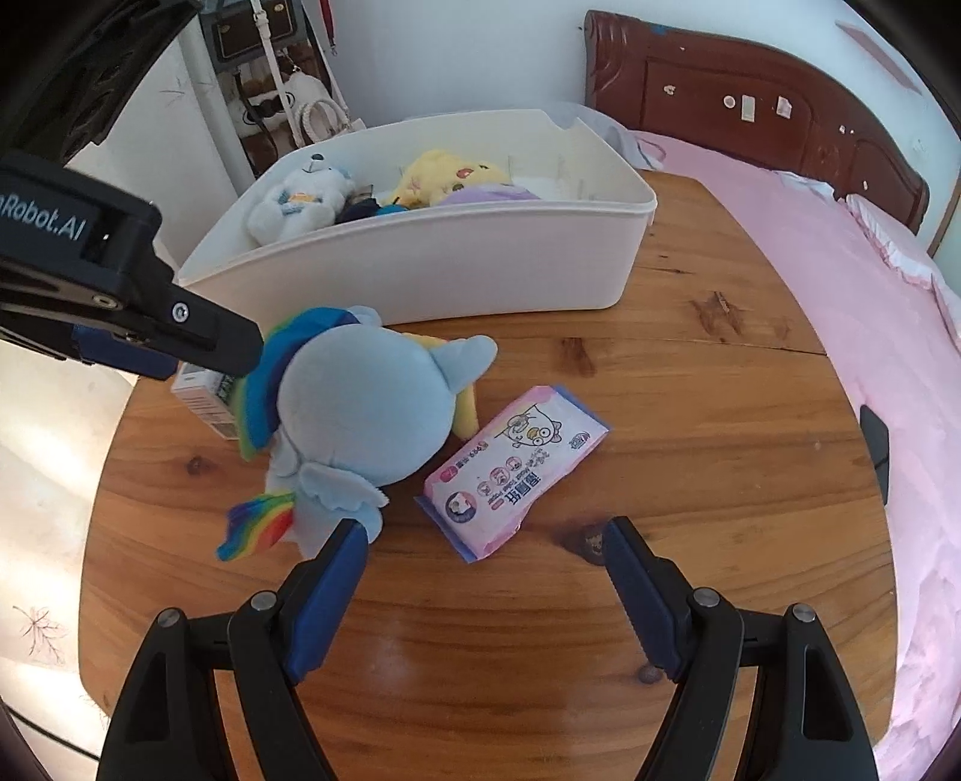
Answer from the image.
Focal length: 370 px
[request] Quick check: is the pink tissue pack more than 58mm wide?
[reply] no
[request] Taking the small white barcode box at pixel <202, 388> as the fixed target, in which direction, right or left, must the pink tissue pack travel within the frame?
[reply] left
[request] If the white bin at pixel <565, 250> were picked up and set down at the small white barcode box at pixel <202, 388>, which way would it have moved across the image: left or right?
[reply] left
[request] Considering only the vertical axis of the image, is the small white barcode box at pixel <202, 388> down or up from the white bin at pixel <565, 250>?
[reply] down
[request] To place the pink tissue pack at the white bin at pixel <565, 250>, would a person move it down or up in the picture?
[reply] up
